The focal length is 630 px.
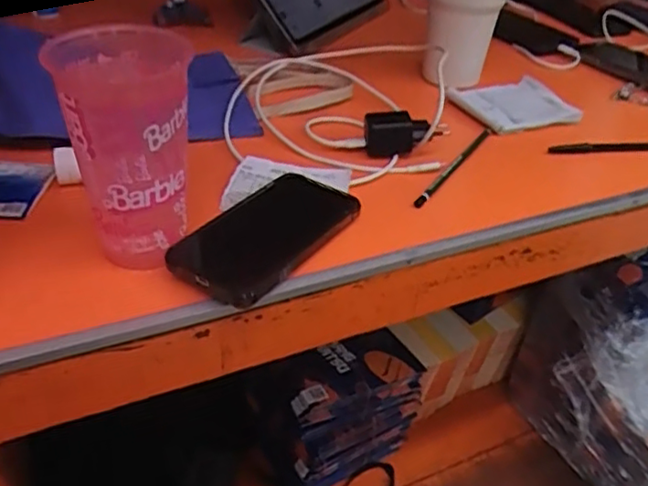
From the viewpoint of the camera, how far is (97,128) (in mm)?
377

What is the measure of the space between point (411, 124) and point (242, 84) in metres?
0.203

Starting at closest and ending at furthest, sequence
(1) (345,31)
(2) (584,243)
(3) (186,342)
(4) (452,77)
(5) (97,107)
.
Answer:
(5) (97,107)
(3) (186,342)
(2) (584,243)
(4) (452,77)
(1) (345,31)

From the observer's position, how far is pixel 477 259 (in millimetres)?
517

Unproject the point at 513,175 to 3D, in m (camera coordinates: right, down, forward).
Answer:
(0.204, -0.072, 0.684)

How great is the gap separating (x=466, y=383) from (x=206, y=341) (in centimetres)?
89.8

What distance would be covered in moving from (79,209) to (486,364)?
36.31 inches

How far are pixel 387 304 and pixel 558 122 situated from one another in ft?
1.033

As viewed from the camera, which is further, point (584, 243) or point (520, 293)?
point (520, 293)

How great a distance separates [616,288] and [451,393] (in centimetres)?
39.4

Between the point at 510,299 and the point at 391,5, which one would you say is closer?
the point at 391,5

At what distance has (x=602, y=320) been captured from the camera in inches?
37.81

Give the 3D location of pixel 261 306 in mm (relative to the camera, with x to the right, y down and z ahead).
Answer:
(-43, 44, 438)

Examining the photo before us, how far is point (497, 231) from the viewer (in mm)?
510

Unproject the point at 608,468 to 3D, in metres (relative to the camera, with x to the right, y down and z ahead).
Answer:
(0.471, 0.374, 1.052)

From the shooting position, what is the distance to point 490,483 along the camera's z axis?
1.067m

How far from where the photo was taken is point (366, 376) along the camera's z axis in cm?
97.0

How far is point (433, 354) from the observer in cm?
106.6

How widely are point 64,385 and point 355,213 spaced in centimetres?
24.1

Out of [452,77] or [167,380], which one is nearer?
[167,380]

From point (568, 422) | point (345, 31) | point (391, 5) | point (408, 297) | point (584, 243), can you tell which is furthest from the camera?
point (568, 422)

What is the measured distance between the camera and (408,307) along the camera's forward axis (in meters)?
0.512

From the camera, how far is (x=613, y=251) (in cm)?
59.3
